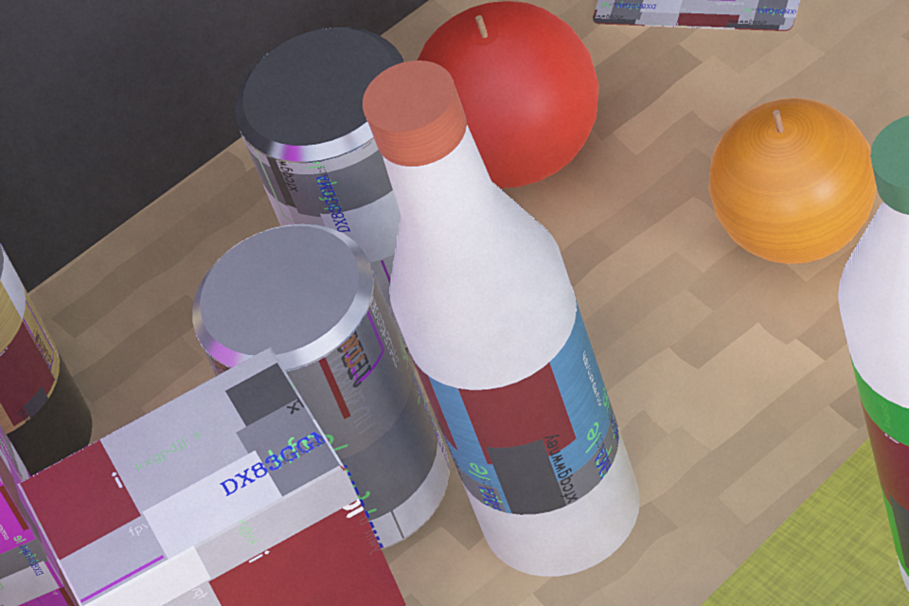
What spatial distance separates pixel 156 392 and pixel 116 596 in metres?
0.258

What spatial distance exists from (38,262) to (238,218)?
0.084 meters

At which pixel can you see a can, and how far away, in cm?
[331, 362], 111.0 cm

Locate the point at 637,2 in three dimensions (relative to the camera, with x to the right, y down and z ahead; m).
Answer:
(0.077, -0.126, 1.340)

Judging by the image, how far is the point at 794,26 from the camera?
4.302ft

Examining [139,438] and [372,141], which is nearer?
[139,438]

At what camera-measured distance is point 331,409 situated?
112.6cm

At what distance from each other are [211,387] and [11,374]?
0.168m

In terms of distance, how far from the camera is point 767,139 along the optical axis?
3.933ft

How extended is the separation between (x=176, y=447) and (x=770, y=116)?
0.288m

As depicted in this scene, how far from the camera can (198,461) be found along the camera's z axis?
1042 mm

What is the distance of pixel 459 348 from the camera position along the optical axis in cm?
106.7

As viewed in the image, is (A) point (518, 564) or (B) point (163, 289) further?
(B) point (163, 289)

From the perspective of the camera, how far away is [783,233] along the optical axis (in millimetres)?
1199

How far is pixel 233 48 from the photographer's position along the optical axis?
4.317 ft

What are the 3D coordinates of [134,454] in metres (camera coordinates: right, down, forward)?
(-0.105, 0.049, 1.051)

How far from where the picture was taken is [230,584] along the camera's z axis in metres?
1.041

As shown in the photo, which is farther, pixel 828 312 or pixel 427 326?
pixel 828 312
